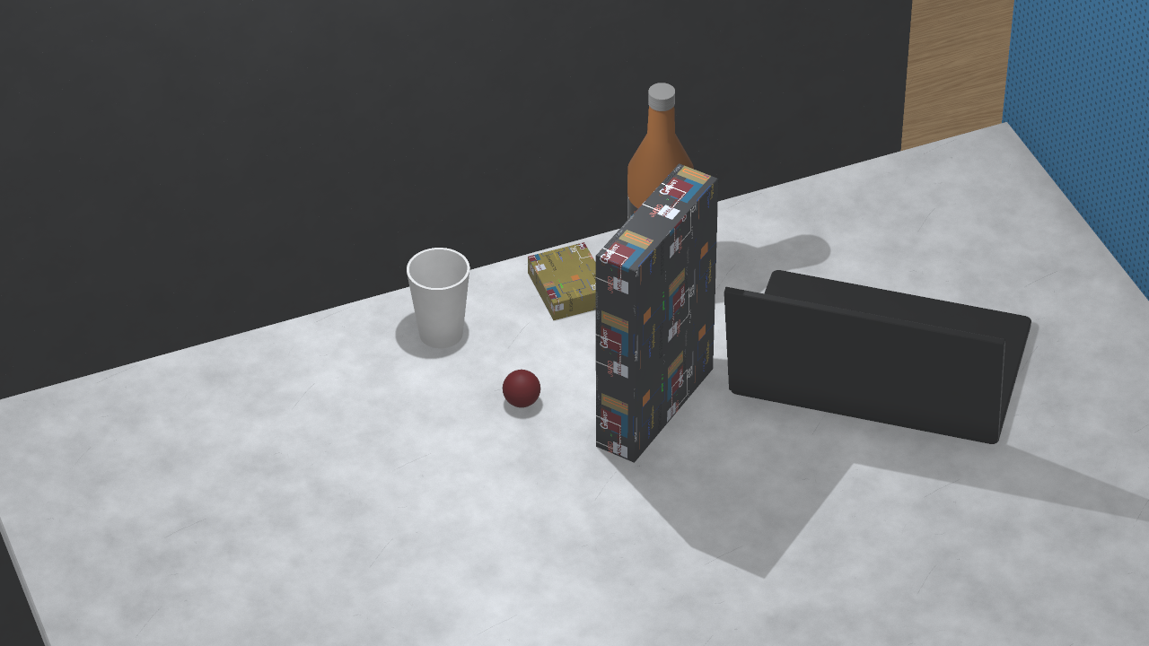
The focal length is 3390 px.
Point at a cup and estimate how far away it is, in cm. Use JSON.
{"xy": [439, 294], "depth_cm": 387.2}
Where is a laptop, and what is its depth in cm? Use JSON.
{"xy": [875, 354], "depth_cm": 373.8}
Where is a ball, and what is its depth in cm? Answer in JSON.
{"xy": [521, 388], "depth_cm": 383.9}
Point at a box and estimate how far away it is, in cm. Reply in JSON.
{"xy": [565, 280], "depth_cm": 398.5}
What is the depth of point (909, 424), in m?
3.832
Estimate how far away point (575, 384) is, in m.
3.897
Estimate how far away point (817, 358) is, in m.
3.775
